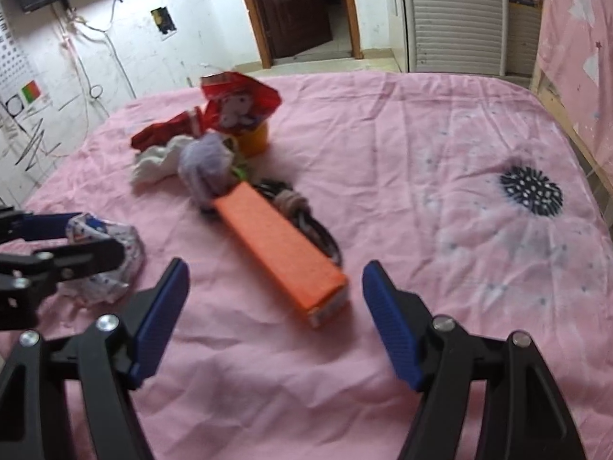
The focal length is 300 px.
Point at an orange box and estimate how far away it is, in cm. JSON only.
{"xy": [280, 255], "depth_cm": 13.1}
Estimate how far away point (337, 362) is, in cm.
10.7
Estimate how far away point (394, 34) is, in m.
1.86
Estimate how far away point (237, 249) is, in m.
0.17
